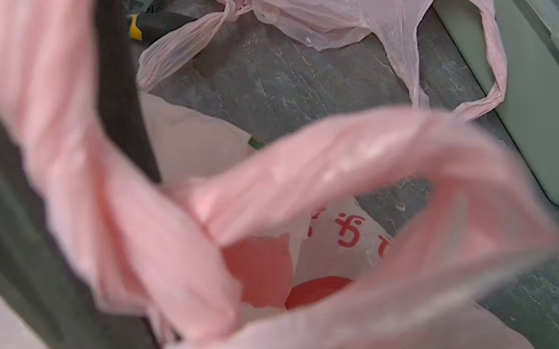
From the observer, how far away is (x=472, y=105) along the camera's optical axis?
457mm

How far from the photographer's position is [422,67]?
49.5cm

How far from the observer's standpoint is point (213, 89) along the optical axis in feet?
1.38

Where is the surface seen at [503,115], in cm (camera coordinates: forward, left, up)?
(46.8, -22.4, 5.5)

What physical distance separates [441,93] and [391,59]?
7.1 centimetres

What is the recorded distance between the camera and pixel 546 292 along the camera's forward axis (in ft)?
1.31

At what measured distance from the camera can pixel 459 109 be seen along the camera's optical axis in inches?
17.96

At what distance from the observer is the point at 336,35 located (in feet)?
1.58

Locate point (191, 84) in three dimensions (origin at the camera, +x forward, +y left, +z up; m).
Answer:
(0.418, 0.090, 0.084)

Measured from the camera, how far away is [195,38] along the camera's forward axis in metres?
0.41

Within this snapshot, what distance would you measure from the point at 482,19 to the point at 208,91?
0.27m

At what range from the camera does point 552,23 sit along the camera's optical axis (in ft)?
1.29

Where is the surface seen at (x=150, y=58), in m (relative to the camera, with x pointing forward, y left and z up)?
(0.384, 0.121, 0.100)

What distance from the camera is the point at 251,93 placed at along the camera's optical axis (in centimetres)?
43.0
